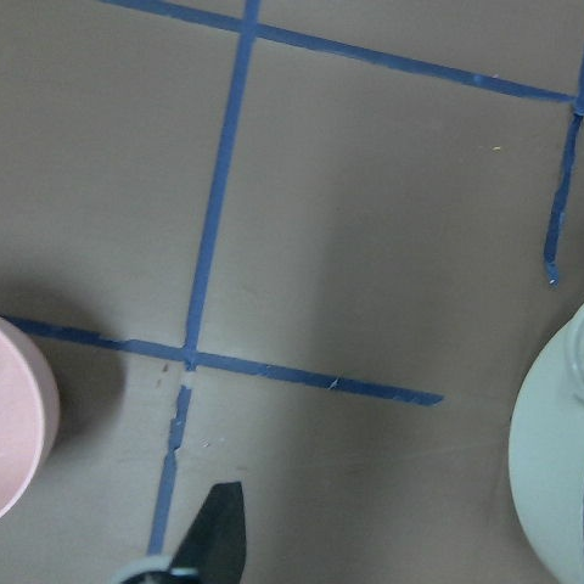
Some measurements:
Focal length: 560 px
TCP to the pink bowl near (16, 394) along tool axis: 0.23 m.
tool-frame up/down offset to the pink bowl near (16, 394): Down: 0.04 m.
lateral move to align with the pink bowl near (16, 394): Left: 0.26 m.
